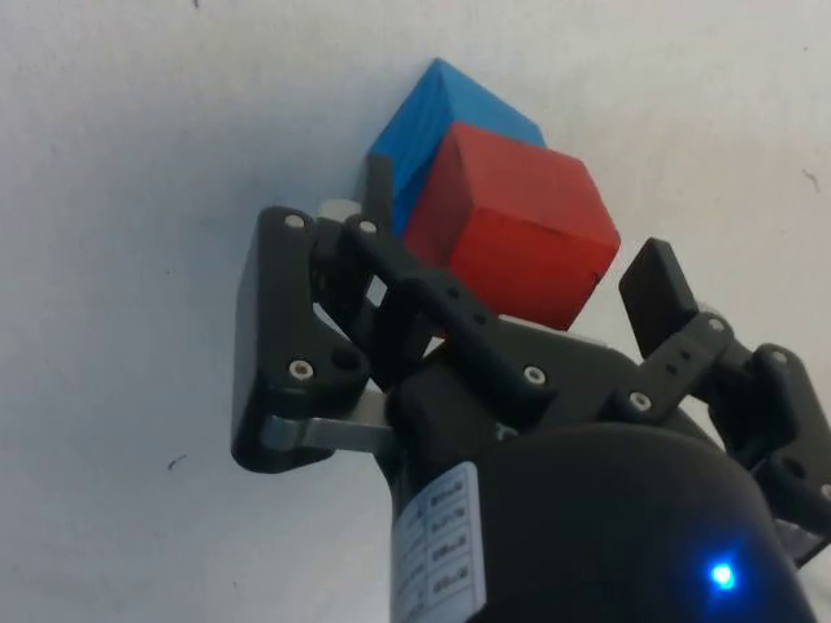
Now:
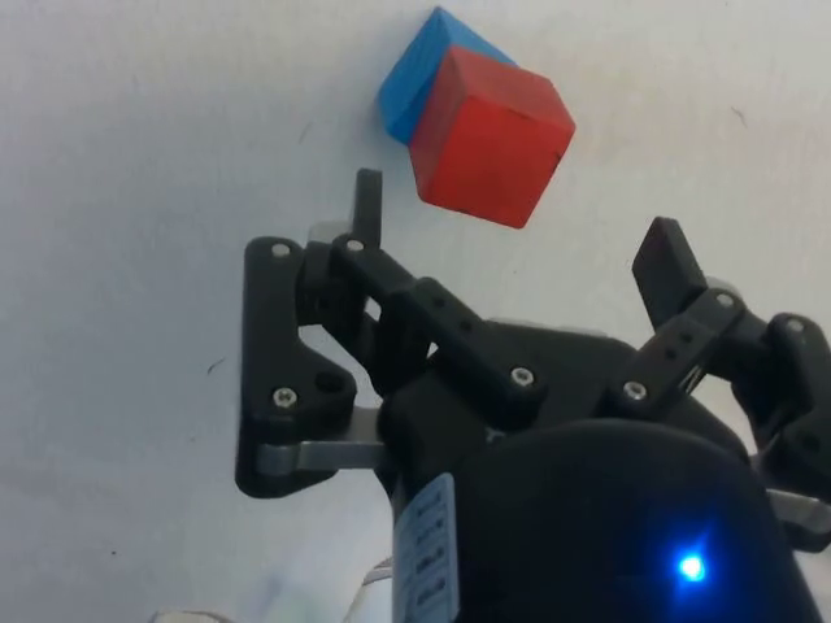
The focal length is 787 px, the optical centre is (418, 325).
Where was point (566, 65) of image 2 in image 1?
[600, 123]
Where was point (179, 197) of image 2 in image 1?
[125, 280]
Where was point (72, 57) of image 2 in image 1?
out of view
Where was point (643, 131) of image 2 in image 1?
[692, 197]
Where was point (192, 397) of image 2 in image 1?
[156, 489]
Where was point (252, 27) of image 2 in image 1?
[203, 85]
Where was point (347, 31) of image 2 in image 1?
[324, 88]
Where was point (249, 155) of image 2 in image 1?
[208, 231]
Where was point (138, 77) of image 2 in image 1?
[62, 145]
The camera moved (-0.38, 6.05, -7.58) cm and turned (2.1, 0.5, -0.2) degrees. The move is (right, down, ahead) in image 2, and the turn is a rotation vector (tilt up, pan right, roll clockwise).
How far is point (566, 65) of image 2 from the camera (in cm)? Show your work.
Match in image 1: (600, 123)
Lens distortion: small
With the camera's turn undone = (600, 123) rotated by (-2.1, -0.5, 0.2) degrees = (592, 154)
Shift in y = 154 - 65 = 89 px
Pixels from centre = 154 - 325 = -171 px
Depth = (focal length · move down - pixels from centre · move ahead) / shift = (787 · 6.05 - (-171) · (-7.58)) / 89 = (4761.35 - 1296.18) / 89 = 3465.17 / 89 = 38.9 cm
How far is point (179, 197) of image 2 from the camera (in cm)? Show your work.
Match in image 1: (125, 280)
Lens distortion: small
With the camera's turn undone = (125, 280) rotated by (-2.1, -0.5, 0.2) degrees = (118, 308)
Shift in y = 308 - 197 = 111 px
Pixels from centre = 308 - 325 = -17 px
Depth = (focal length · move down - pixels from centre · move ahead) / shift = (787 · 6.05 - (-17) · (-7.58)) / 111 = (4761.35 - 128.86) / 111 = 4632.49 / 111 = 41.7 cm
